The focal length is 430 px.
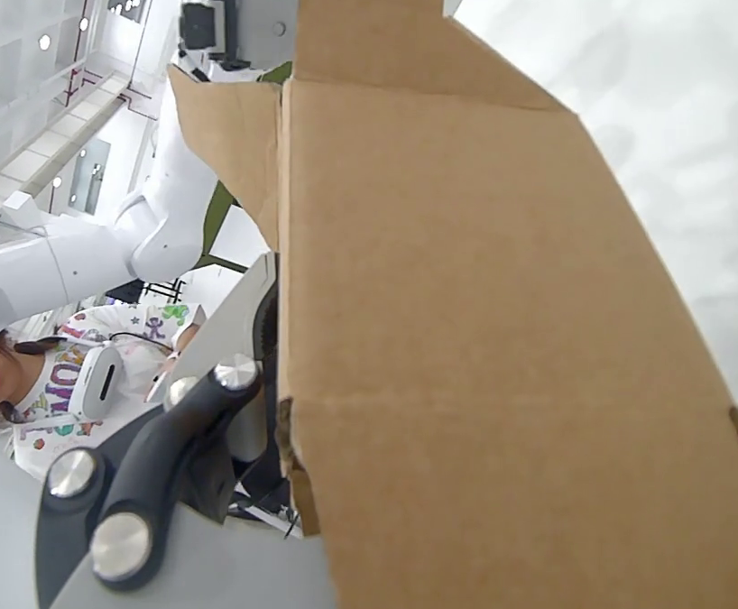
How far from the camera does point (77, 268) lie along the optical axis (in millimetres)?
462

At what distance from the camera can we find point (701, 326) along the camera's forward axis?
0.232m

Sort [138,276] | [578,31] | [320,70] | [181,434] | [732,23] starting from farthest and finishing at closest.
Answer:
[138,276] > [578,31] > [732,23] > [320,70] > [181,434]

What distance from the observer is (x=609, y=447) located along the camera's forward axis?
6.9 centimetres

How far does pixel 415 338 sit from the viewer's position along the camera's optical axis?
2.76 inches

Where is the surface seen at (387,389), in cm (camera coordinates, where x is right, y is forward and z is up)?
(0.2, 6.6, -1.2)

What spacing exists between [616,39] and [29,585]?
0.624m

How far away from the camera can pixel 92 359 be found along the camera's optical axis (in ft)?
2.696

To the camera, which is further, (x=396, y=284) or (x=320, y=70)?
(x=320, y=70)

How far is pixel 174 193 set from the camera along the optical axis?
486mm

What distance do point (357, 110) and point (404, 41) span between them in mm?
26

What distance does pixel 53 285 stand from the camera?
449 millimetres

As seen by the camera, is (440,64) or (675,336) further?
(440,64)

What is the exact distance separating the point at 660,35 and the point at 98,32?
7.934 m

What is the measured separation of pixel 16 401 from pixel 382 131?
101.8cm

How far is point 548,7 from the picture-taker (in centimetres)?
37.1

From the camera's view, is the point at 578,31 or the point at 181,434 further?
the point at 578,31

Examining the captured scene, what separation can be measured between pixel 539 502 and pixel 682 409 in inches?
1.13

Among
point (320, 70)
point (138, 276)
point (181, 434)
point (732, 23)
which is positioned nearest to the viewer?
point (181, 434)

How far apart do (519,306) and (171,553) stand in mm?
65

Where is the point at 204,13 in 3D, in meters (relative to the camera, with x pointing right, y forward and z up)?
(-0.087, 0.198, 0.155)

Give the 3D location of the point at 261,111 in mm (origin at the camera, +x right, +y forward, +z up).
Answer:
(-32, 116, 56)

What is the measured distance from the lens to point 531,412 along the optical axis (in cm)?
6.9
